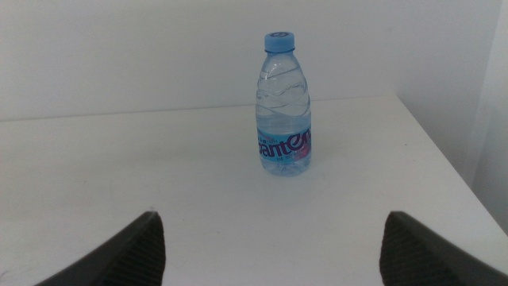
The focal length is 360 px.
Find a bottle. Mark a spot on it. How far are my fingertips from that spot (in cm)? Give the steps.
Where the fingertips would meet: at (273, 238), depth ≈ 11.9 cm
Bottle: at (282, 102), depth ≈ 39.2 cm
Forward = object depth − fingertip depth = 39.2 − 11.9 = 27.3 cm
Right of the fingertips ≈ 2.5 cm
Down from the fingertips ≈ -7.5 cm
Total distance = √(forward² + right² + down²) = √(27.3² + 2.5² + (-7.5)²) = 28.4 cm
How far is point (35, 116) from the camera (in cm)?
67.5
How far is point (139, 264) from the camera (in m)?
0.10
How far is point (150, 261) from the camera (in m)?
0.10
